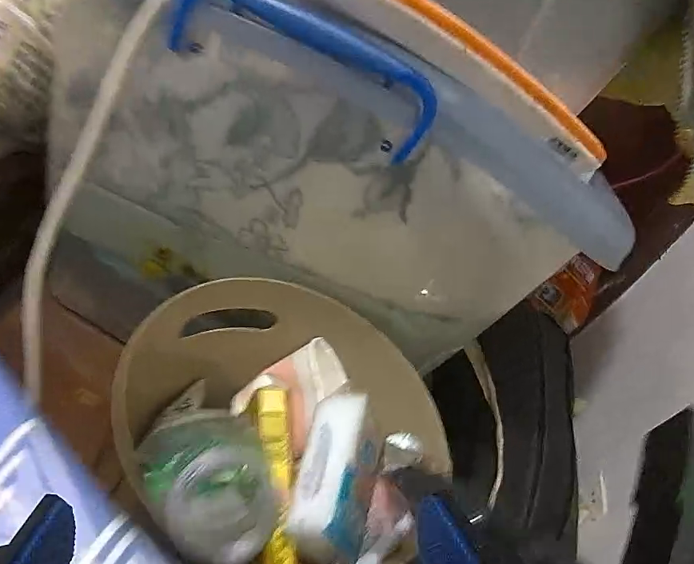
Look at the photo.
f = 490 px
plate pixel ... No plate in view.
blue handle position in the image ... column 319, row 33
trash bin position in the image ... column 173, row 337
